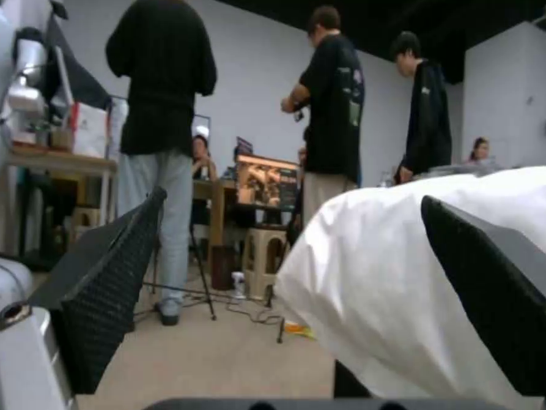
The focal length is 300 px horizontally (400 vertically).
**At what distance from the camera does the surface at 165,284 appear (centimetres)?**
170.6 centimetres

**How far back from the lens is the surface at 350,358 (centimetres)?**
36.3 centimetres

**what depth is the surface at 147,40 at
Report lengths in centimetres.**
152.8 centimetres

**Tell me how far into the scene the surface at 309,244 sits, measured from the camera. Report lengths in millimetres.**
486 millimetres

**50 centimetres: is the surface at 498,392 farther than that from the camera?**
no

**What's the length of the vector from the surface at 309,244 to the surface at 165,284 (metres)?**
1.426 metres

